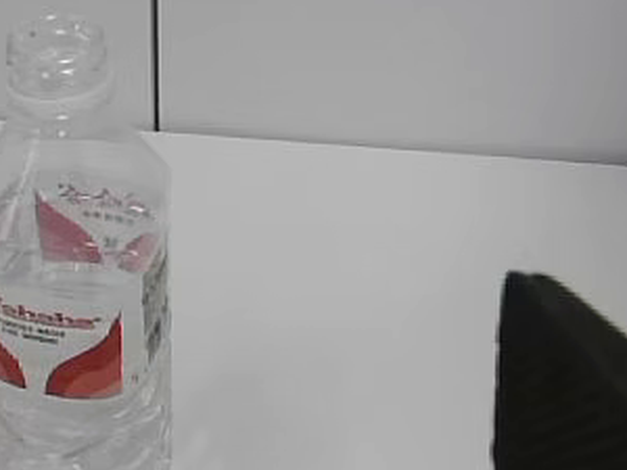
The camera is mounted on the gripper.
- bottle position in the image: x=70, y=320
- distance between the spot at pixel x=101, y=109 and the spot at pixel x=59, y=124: 14 millimetres.
